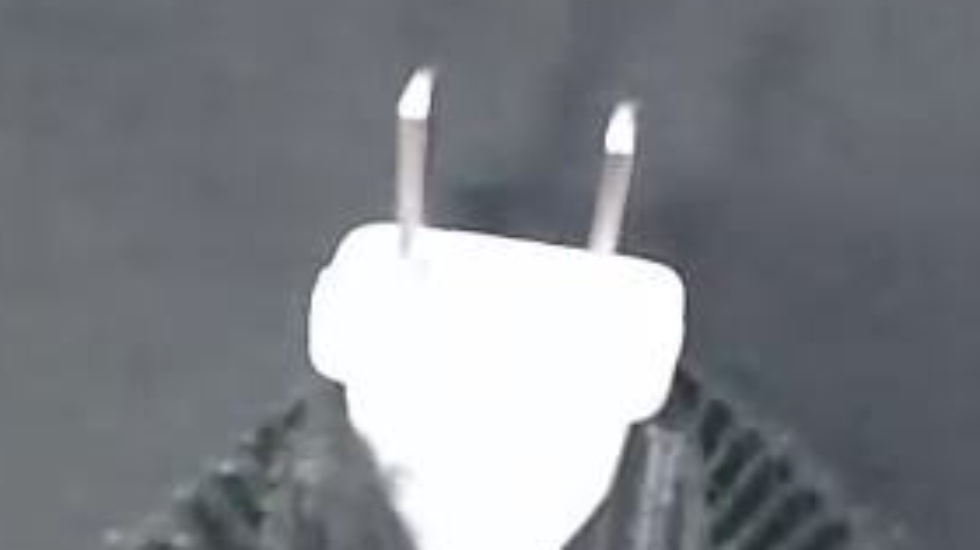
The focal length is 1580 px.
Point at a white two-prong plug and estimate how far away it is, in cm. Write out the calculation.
Pixel: (498, 341)
Edges: (312, 315), (622, 454)
Apparent size = √((622 − 312)² + (454 − 315)²) = 340 px
Physical size ≈ 2.3 cm
Depth = focal length × physical size / apparent size = 1580 × 2.3 / 340 = 10.7 cm
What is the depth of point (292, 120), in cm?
11.9
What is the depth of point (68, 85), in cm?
11.6
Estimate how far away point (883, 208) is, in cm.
12.5
